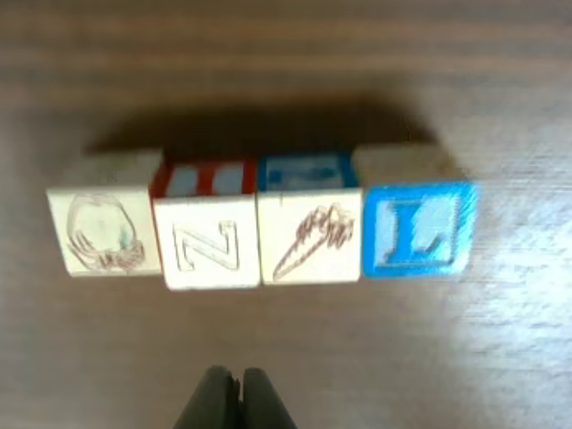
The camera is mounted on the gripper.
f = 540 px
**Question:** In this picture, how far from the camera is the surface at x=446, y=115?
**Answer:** 0.171 metres.

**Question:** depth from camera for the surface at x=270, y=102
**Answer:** 0.167 metres.

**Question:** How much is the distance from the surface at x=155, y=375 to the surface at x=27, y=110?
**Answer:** 0.118 metres.

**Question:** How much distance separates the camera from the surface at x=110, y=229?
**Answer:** 0.148 metres.

